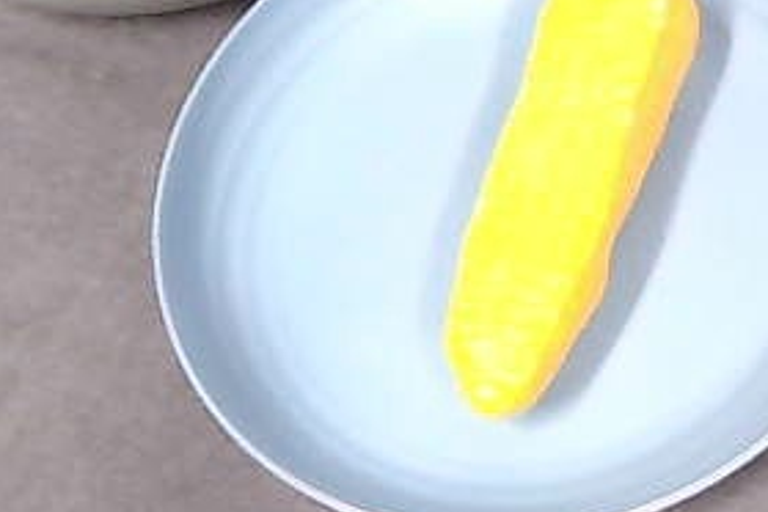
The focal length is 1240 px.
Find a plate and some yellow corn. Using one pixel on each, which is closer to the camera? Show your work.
Plate: at (337, 130), depth: about 37.1 cm
Yellow corn: at (617, 28), depth: about 31.9 cm
Compare the depths: 31.9 < 37.1
Closer: yellow corn
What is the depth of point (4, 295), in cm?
38.0
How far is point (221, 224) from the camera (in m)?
0.361
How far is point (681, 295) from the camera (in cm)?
32.8
